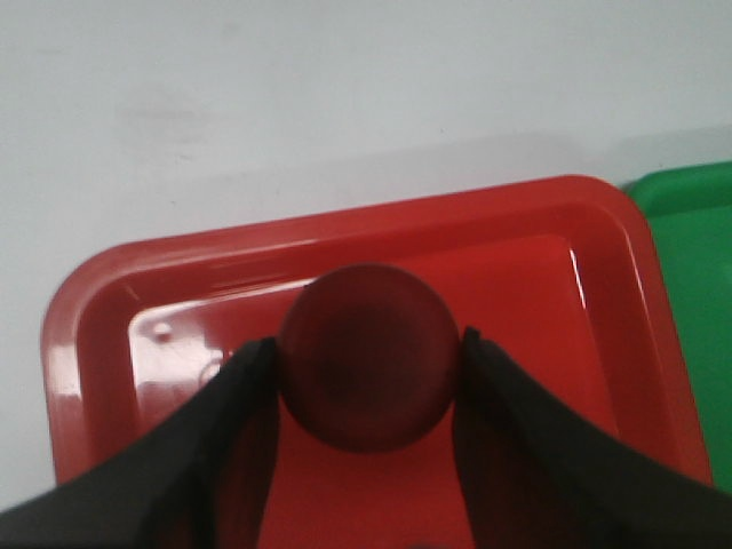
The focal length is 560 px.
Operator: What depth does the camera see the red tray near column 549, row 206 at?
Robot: 10.4 inches.
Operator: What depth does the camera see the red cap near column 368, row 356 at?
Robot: 4.4 inches.
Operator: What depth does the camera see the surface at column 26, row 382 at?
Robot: 9.3 inches.
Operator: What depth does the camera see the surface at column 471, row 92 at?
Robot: 11.8 inches.
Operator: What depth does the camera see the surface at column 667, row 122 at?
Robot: 12.5 inches.
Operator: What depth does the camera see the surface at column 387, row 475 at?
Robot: 10.1 inches.
